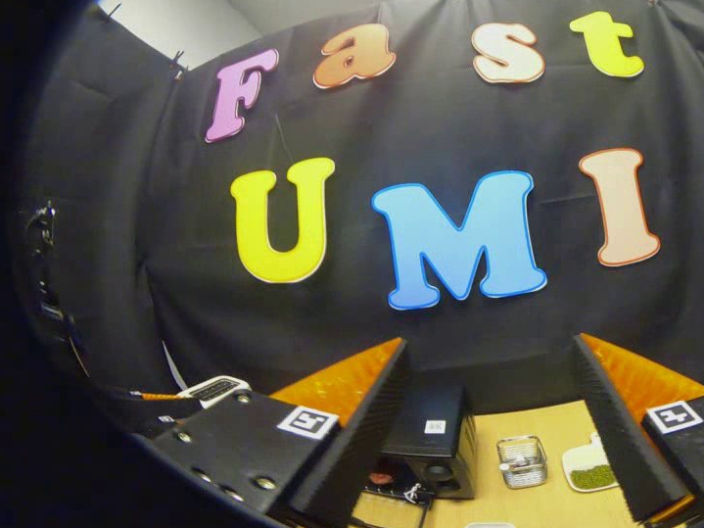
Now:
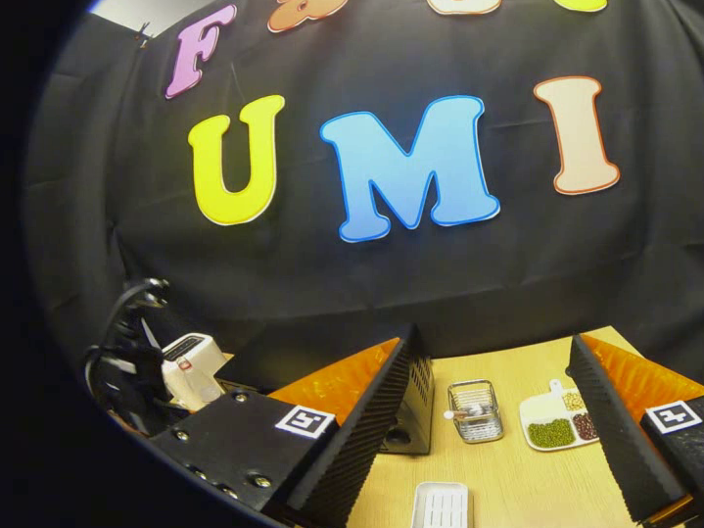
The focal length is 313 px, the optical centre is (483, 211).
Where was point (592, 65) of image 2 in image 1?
[633, 134]
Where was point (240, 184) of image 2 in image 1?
[287, 244]
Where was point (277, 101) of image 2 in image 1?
[327, 165]
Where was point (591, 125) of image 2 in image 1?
[634, 198]
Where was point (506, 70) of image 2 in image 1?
[552, 141]
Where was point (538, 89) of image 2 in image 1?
[583, 163]
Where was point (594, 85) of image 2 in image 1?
[636, 157]
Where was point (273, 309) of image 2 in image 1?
[315, 364]
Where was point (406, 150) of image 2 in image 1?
[458, 224]
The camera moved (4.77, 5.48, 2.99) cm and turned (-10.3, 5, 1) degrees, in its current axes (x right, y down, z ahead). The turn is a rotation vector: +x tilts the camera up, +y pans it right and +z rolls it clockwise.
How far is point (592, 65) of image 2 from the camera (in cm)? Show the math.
In image 1: (633, 134)
Lens distortion: too large to triangulate
Estimated depth ≈ 66.8 cm
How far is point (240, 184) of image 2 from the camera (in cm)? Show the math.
In image 1: (287, 244)
Lens distortion: too large to triangulate
Estimated depth ≈ 55.9 cm
